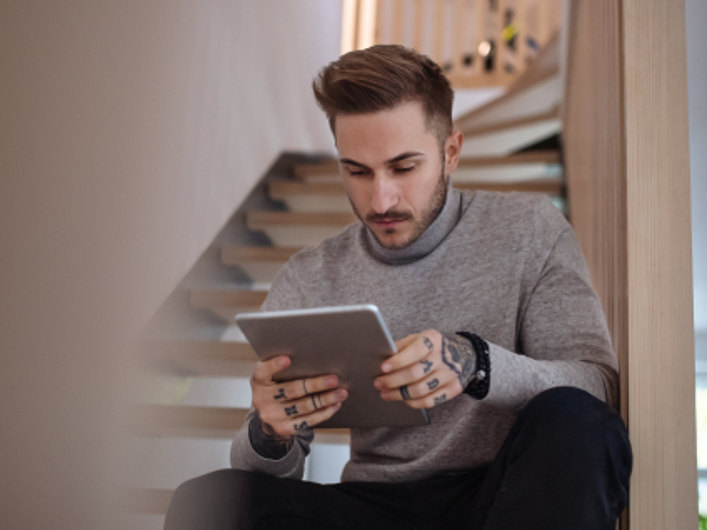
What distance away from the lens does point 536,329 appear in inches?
42.9

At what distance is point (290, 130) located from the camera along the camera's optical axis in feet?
11.4

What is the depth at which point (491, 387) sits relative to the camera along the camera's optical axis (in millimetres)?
927

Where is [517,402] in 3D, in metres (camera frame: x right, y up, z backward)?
(0.21, -0.17, -0.96)

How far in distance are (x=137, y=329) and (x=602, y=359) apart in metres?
1.15

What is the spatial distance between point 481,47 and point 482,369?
4356 mm

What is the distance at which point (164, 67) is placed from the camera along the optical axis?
6.64ft

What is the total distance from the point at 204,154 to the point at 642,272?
161 cm

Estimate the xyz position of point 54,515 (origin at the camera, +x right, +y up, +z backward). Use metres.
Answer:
(-0.57, -0.48, -1.42)

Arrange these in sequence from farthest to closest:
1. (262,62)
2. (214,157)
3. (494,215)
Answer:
(262,62) → (214,157) → (494,215)

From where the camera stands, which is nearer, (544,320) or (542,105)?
(544,320)

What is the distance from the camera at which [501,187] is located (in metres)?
2.83

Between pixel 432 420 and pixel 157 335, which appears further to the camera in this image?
pixel 157 335

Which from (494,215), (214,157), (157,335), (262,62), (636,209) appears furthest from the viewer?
(262,62)

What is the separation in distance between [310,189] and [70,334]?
164 cm

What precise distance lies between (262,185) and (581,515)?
2.41 m

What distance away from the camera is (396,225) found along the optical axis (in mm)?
1208

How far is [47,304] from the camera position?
1.43 m

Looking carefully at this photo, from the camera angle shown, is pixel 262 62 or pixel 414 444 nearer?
pixel 414 444

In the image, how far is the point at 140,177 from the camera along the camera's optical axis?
1.85 m

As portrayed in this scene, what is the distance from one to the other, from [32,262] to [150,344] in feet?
1.81

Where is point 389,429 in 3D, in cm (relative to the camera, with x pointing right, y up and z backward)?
(5, -25, -116)

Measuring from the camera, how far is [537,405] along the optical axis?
2.88 ft
